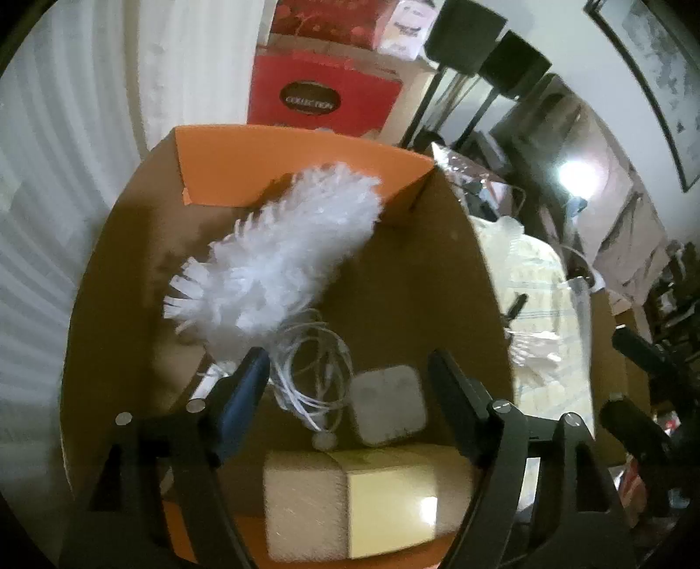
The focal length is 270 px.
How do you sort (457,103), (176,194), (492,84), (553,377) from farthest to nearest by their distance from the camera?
(457,103) → (492,84) → (553,377) → (176,194)

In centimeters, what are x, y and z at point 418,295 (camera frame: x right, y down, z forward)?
(6.6, 1.3, 24.6)

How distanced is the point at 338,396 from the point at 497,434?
0.144m

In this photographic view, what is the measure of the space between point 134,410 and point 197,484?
0.155 metres

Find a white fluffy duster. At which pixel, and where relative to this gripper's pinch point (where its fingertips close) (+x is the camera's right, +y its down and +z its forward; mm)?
(280, 258), offset (-41, -49, 31)

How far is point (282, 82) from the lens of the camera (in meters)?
0.389

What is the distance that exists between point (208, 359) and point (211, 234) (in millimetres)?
115

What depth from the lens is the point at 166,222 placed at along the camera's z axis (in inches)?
7.53

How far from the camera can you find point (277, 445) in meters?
0.164

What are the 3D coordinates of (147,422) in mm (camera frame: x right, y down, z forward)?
(-65, 45, 60)

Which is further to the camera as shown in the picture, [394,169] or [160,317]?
[394,169]

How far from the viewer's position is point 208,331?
13.6cm

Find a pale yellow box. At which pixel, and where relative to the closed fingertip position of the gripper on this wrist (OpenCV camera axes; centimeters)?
(372, 508), offset (1.3, 8.0, -3.1)

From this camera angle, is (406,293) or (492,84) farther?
(492,84)

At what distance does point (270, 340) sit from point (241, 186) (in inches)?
5.96

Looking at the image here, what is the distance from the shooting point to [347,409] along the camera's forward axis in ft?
0.605

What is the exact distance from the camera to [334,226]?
19.3cm

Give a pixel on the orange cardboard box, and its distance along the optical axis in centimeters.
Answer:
(302, 164), 21.1 centimeters

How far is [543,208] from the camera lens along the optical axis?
2.068 ft

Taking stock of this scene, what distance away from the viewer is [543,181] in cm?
64.1
